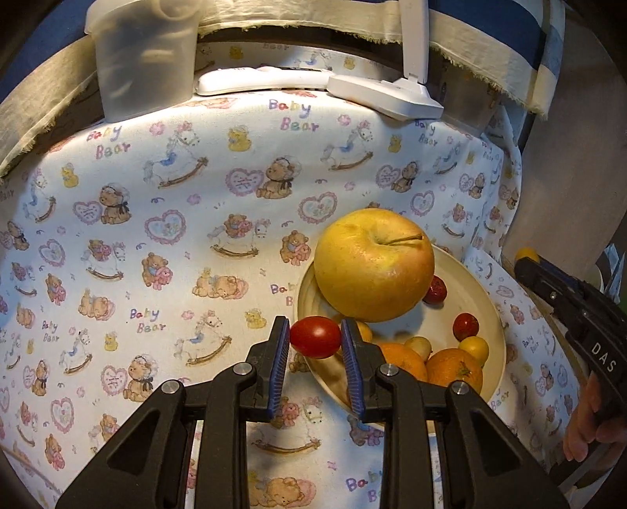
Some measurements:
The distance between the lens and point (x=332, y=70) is 214 millimetres.
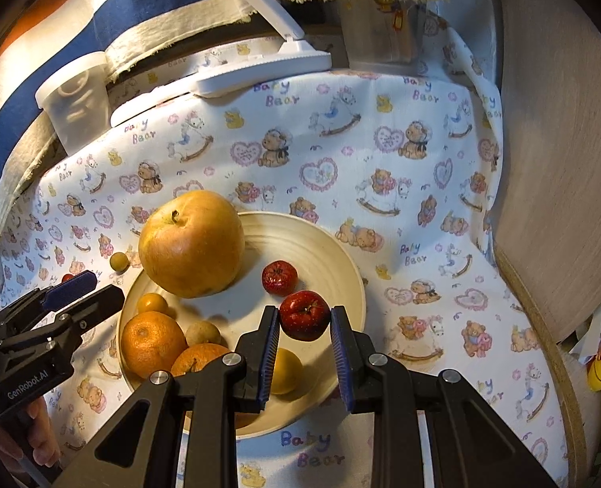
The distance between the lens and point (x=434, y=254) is 244 millimetres.
